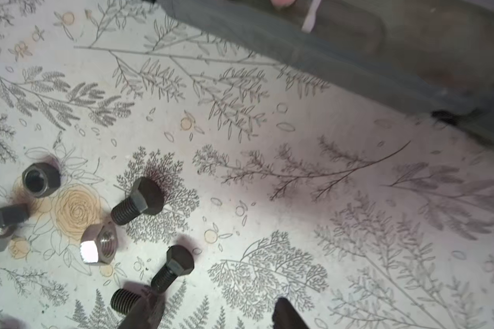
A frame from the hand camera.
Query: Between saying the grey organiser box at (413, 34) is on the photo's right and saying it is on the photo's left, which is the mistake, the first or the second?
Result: The second.
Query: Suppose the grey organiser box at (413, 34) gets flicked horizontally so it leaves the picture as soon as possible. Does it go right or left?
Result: Right.
